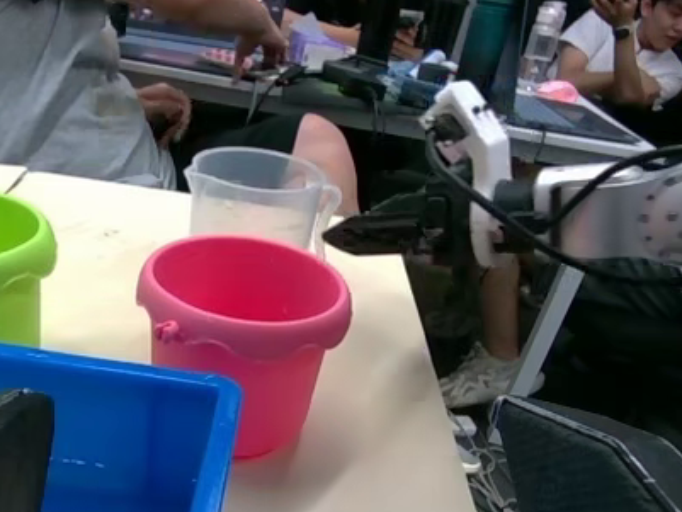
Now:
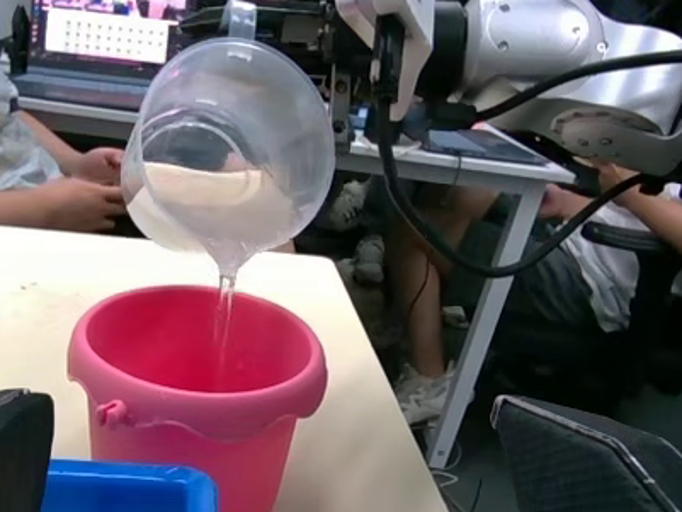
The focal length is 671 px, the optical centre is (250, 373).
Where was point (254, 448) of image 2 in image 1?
[282, 370]
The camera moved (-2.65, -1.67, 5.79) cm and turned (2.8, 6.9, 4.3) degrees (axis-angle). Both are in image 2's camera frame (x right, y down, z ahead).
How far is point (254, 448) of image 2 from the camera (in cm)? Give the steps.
Same point in image 1: (282, 370)
Lens distortion: small
Without the rotation = (282, 370) rotated by (-2.8, -6.9, -4.3) degrees = (202, 403)
Disparity in x = 202 - 254 = -52 px
Pixels from centre = 202 - 250 = -48 px
Depth = (focal length * move right - pixels from centre * move ahead) / disparity = (671 * (-2.65) - (-48) * 5.79) / (-52) = (-1778.15 - (-277.92)) / (-52) = -1500.23 / (-52) = 28.9 cm
